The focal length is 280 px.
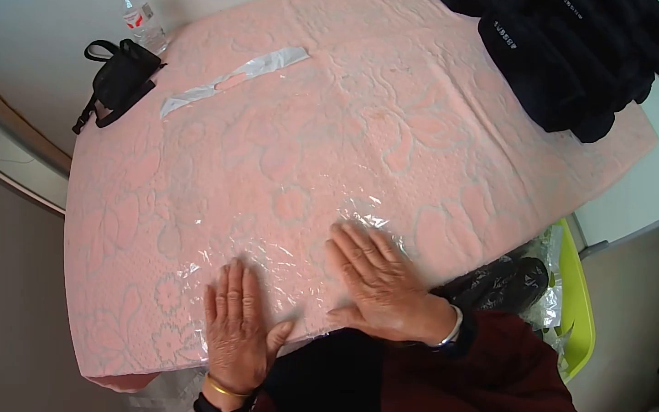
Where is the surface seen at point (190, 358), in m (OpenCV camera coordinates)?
(-0.185, 0.201, 0.299)

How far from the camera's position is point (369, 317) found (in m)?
0.300

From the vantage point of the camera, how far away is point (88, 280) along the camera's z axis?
1.094ft

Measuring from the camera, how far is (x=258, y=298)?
324 mm

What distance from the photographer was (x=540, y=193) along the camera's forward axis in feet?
1.217

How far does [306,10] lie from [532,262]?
811 millimetres

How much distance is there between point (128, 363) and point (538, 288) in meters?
0.840

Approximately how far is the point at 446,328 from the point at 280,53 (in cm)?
52.3

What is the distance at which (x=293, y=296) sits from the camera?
0.332 meters

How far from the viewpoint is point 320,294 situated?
33.4cm

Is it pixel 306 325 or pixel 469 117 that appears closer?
pixel 306 325

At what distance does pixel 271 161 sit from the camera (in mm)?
400

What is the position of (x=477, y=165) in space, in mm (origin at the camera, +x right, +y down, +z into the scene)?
(231, -65, 389)

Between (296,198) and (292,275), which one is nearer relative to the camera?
(292,275)

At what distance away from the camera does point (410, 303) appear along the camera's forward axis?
293mm

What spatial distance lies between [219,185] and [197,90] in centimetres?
22.9

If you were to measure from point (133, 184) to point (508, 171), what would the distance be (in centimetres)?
62.6

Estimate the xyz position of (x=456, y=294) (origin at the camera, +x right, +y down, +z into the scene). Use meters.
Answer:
(0.241, 0.163, 0.471)

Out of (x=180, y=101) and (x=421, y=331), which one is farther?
(x=180, y=101)

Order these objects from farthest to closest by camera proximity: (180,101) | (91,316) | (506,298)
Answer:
(506,298) → (180,101) → (91,316)

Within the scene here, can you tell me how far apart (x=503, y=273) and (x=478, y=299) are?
0.325 ft

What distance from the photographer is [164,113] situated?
0.443 metres

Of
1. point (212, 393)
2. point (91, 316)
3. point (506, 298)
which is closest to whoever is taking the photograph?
point (212, 393)
